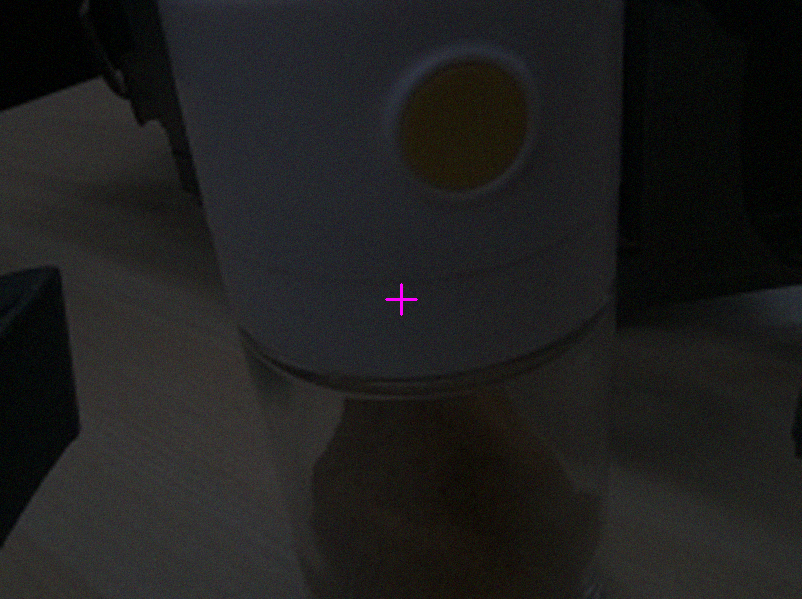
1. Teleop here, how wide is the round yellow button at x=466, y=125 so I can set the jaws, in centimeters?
1.4 centimeters.
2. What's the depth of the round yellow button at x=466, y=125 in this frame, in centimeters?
7.9 centimeters.
